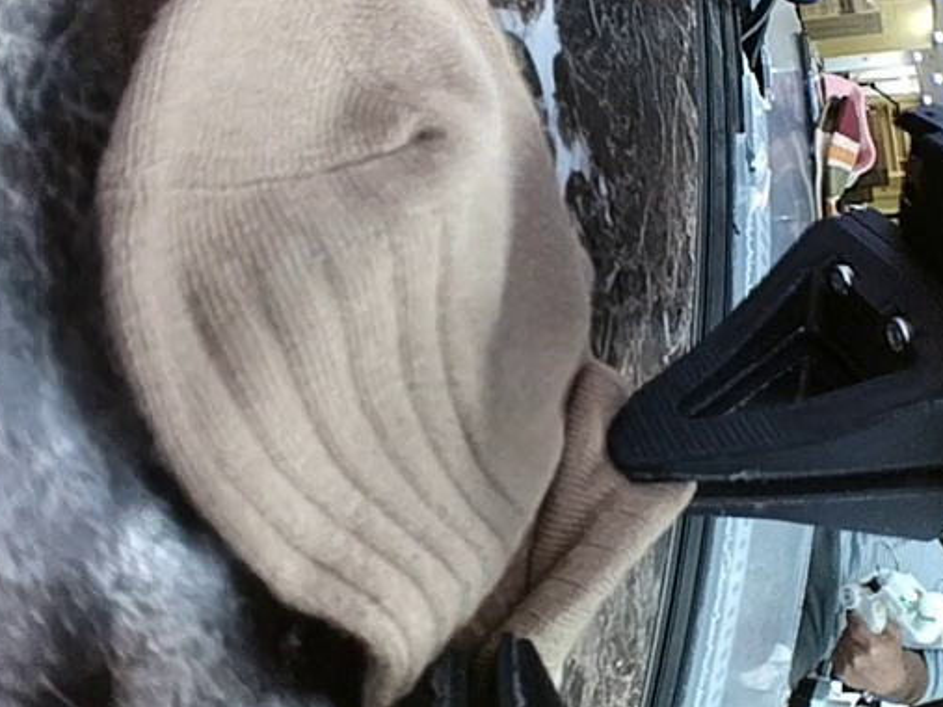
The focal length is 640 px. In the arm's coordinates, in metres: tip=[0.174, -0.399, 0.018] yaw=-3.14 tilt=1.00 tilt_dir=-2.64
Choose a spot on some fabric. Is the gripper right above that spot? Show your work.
Fabric: at (345, 265)
Going straight down, the gripper lands at: (478, 661)
Offset right in the image ≈ -0.026 m
Offset up in the image ≈ 0.059 m
Image right, in the arm's axes = (cos(yaw), sin(yaw)) = (cos(-3.14), sin(-3.14)) = (-1.000, -0.002)
Image up, in the arm's axes = (-sin(yaw), cos(yaw)) = (0.002, -1.000)
Move = offset right × image right + offset up × image up = -0.026 × (-1.000, -0.002) + 0.059 × (0.002, -1.000) = (0.026, -0.059) m
New position = tip + move = (0.174, -0.399) + (0.026, -0.059) = (0.200, -0.458) m
Length of the move = √(0.026² + (-0.059)²) = 0.064 m
Lined up (within 0.02 m)? 0.064 ≥ 0.02, so no
